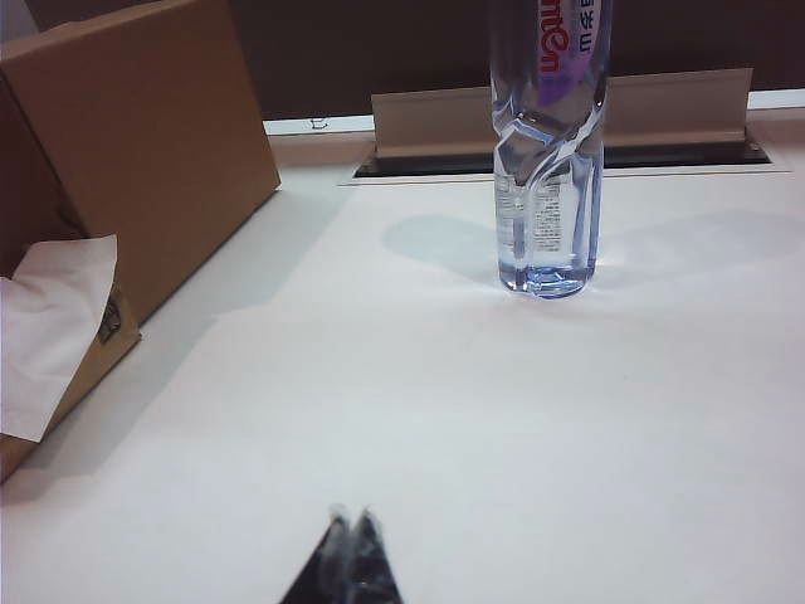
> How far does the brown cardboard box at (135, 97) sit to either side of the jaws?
175 mm to the left
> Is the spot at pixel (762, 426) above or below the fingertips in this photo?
above
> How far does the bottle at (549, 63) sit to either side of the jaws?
72 mm to the right
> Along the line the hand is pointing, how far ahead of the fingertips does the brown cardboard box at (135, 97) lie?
319 mm
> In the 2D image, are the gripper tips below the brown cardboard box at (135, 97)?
yes
